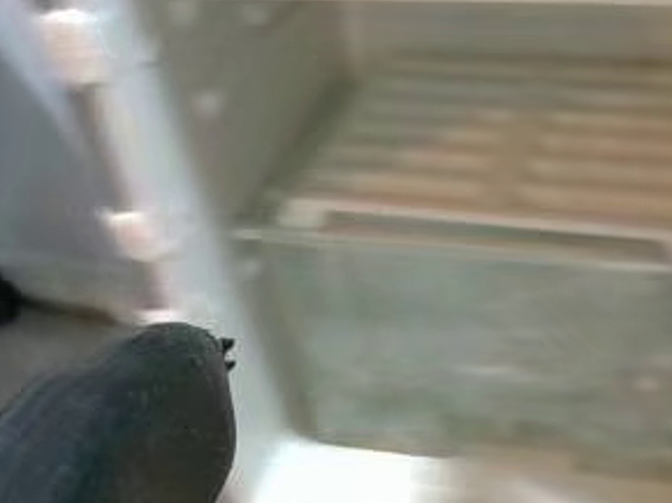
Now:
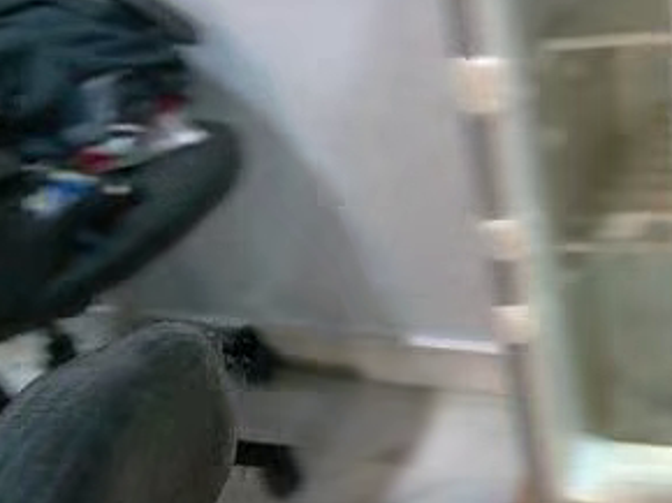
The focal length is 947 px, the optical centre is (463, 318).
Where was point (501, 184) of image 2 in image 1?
[118, 167]
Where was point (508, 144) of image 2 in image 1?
[122, 118]
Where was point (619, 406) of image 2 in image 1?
[324, 408]
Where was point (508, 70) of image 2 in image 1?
[108, 25]
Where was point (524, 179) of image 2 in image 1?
[157, 159]
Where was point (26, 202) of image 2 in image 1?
out of view
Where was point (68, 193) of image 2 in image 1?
out of view
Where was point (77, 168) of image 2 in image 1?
out of view
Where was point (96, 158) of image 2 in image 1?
out of view
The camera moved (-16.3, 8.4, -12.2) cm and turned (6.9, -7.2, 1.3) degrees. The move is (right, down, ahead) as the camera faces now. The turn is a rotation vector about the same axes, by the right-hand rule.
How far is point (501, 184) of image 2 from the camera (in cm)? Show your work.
Match in image 1: (118, 167)
Lens distortion: small
With the camera's turn undone = (118, 167) rotated by (-6.9, 7.2, -1.3) degrees = (249, 292)
Parallax in x = 249 - 501 = -252 px
Pixels from centre = 249 - 463 = -214 px
Depth = (focal length * move right - pixels from centre * move ahead) / parallax = (947 * (-16.3) - (-214) * (-12.2)) / (-252) = (-15436.1 - 2610.8) / (-252) = -18046.9 / (-252) = 71.6 cm
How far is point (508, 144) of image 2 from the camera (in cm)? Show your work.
Match in image 1: (122, 118)
Lens distortion: small
With the camera's turn undone = (122, 118) rotated by (-6.9, 7.2, -1.3) degrees = (253, 246)
Parallax in x = 253 - 508 = -255 px
Pixels from centre = 253 - 463 = -210 px
Depth = (focal length * move right - pixels from centre * move ahead) / parallax = (947 * (-16.3) - (-210) * (-12.2)) / (-255) = (-15436.1 - 2562) / (-255) = -17998.1 / (-255) = 70.6 cm
